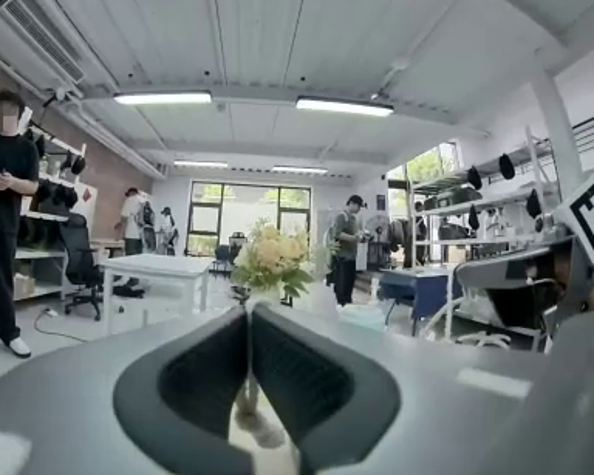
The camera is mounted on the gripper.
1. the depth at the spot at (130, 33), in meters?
approx. 1.39 m
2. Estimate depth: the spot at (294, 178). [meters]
approx. 5.19 m
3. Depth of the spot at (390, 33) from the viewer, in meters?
approx. 1.76 m
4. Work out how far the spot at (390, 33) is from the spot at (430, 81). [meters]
approx. 1.09 m
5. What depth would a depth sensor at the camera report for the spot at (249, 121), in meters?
approx. 3.57 m
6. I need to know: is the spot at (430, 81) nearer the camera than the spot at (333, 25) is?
no
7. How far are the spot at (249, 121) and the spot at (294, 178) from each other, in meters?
approx. 1.89 m
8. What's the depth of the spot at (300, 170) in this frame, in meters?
approx. 5.10 m
